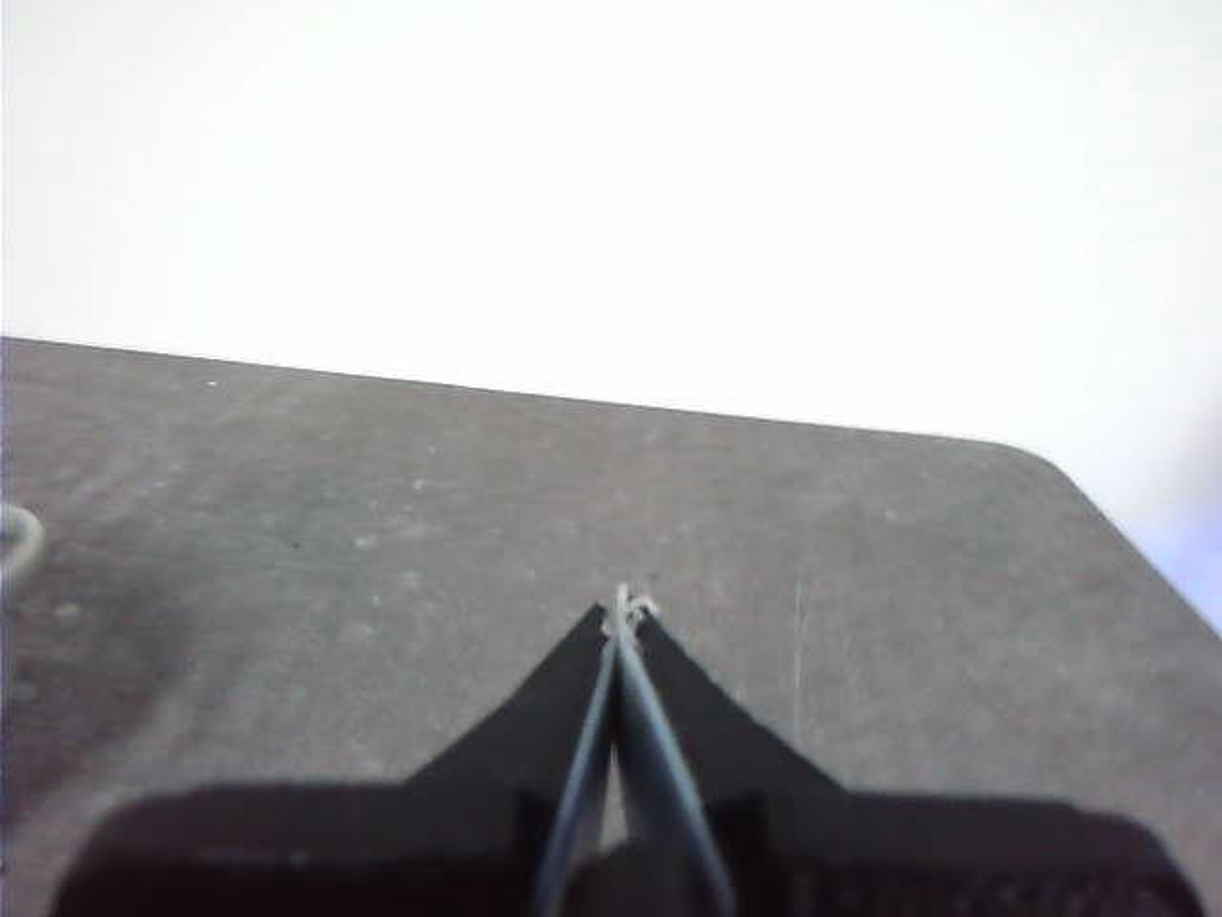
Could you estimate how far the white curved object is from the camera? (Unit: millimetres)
~313 mm

